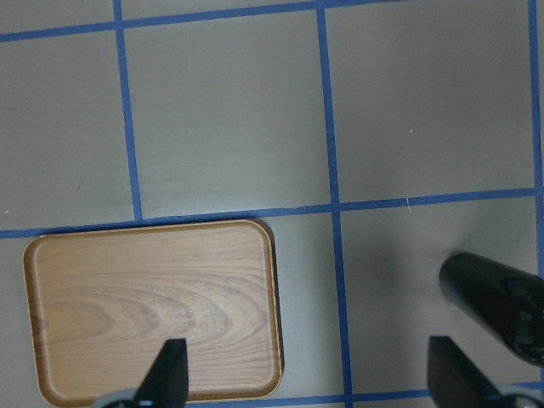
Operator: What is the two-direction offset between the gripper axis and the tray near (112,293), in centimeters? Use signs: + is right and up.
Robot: (-21.6, -8.9)
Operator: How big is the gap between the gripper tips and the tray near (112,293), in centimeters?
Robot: 40.2
